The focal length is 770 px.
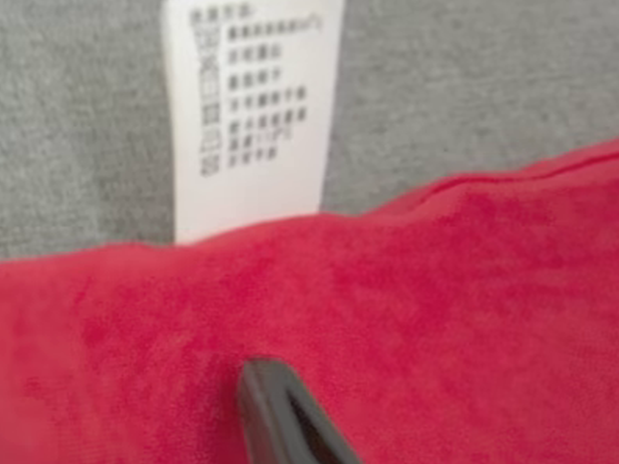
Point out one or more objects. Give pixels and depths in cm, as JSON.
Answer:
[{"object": "white care label", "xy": [252, 111], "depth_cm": 10.9}]

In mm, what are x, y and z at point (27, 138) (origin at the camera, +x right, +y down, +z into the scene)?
(-47, -16, 127)

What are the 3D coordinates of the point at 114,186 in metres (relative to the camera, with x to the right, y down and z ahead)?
(-0.032, -0.008, 0.128)

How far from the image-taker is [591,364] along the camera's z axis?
14.1 centimetres

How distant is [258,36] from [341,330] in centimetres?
4.8

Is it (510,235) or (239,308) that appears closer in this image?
(239,308)

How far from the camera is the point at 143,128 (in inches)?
5.37

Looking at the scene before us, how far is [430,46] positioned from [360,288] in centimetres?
6.4

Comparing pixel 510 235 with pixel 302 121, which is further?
pixel 510 235

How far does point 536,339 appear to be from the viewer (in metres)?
0.140

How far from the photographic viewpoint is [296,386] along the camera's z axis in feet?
0.328

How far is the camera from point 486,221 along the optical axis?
0.145m

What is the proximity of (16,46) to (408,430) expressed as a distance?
9.4 centimetres

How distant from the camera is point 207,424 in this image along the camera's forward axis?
0.359 feet

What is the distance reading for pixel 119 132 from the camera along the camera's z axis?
0.441 feet

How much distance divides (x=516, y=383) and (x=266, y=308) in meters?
0.041

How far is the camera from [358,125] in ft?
0.506
